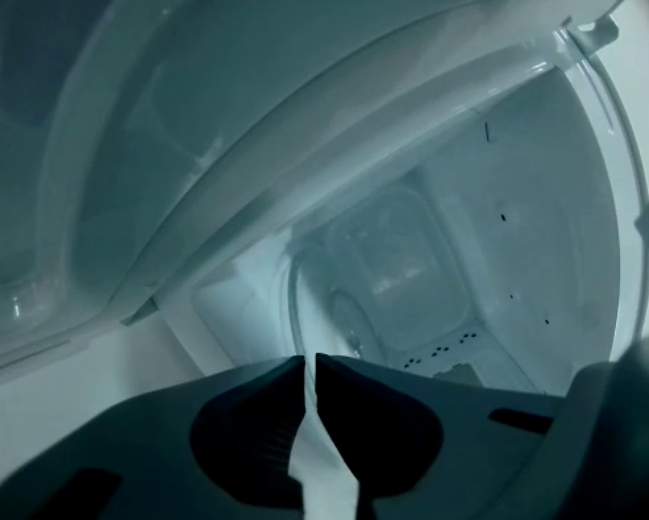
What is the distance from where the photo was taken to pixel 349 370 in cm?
8.4

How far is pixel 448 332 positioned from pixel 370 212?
23.5cm

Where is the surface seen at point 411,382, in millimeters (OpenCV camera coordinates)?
(33, 46, 66)

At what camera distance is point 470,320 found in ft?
0.944

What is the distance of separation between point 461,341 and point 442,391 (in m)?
0.312

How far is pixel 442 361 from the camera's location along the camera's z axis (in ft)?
0.924

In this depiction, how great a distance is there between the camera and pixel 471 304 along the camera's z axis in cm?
28.1

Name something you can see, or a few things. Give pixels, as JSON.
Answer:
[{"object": "plate", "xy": [313, 310]}]

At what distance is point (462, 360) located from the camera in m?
0.263

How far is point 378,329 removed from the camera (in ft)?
1.047

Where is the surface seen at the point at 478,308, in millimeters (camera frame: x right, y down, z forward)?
(243, 77, 273)

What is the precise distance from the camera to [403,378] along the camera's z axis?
71 mm

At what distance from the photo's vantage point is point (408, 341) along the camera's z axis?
0.315m
